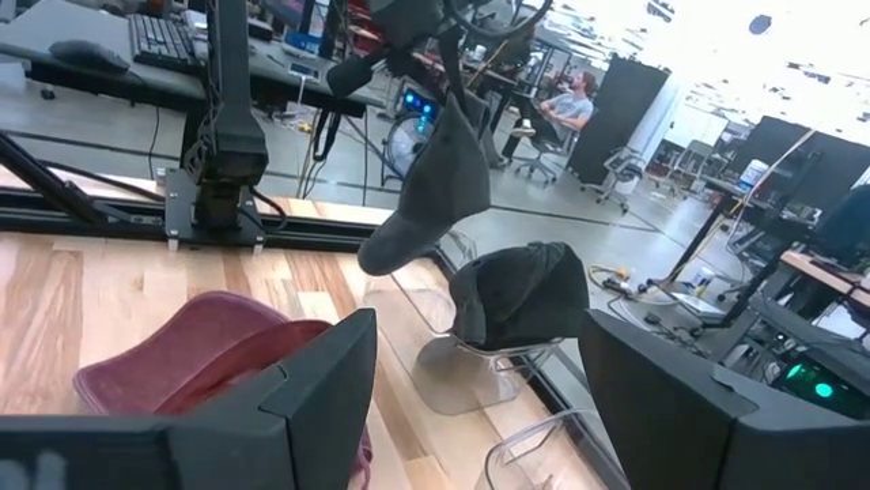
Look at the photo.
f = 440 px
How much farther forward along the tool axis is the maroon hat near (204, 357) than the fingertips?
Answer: Roughly 10.1 in ahead of the tips.
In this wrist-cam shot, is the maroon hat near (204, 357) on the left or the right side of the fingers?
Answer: That's left.
